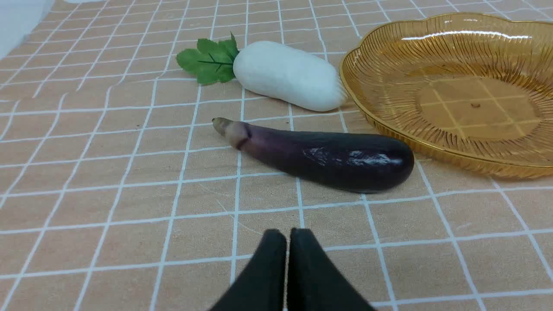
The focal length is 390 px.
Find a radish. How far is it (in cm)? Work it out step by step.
Pixel: (277, 70)
Edge pixels: (258, 93), (270, 41)
Size in pixels = sqrt((270 - 258)**2 + (93 - 41)**2) = 53 px
True size ~ 5.4 cm
Depth = focal length * true size / size in pixels = 390 * 5.4 / 53 = 39.7 cm
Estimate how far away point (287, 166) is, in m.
0.308
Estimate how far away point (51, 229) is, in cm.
29.8
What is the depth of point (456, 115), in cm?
36.6
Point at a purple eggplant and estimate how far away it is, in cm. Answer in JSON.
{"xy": [361, 163], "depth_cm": 27.8}
